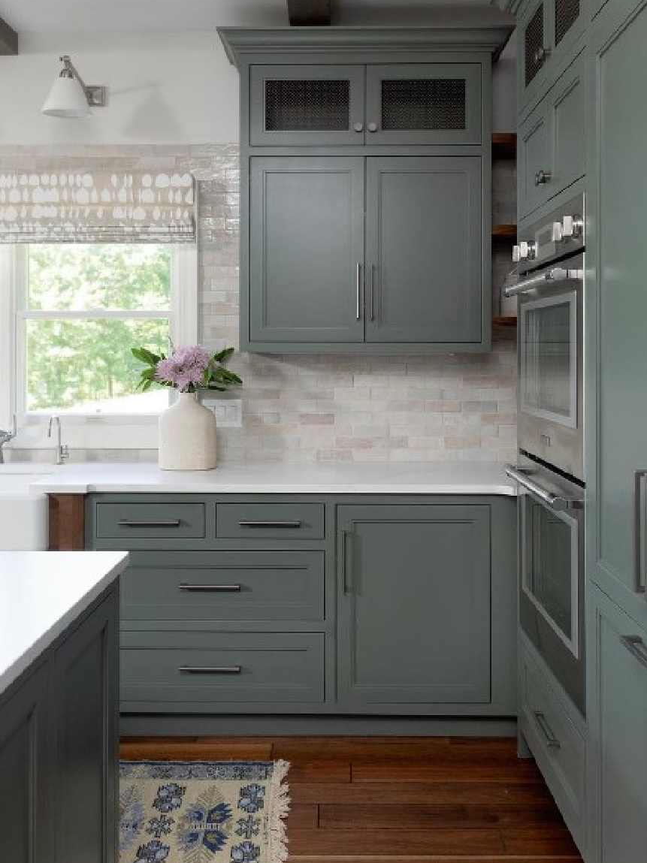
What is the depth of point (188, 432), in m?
3.395
